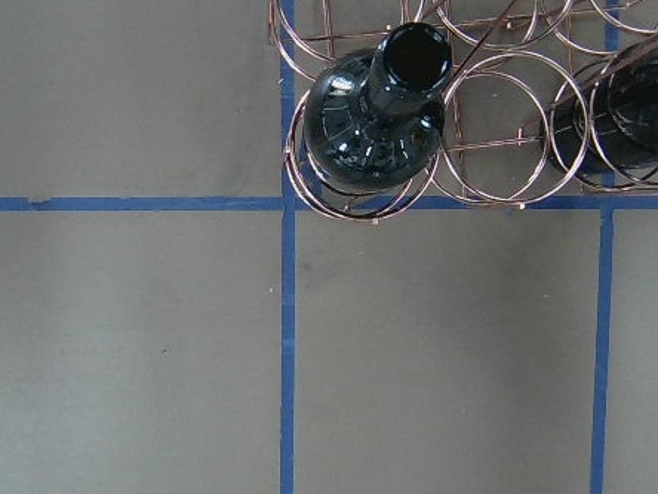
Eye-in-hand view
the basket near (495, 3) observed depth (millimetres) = 509
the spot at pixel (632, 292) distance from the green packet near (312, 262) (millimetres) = Not in this picture
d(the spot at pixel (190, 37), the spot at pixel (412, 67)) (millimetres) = 286
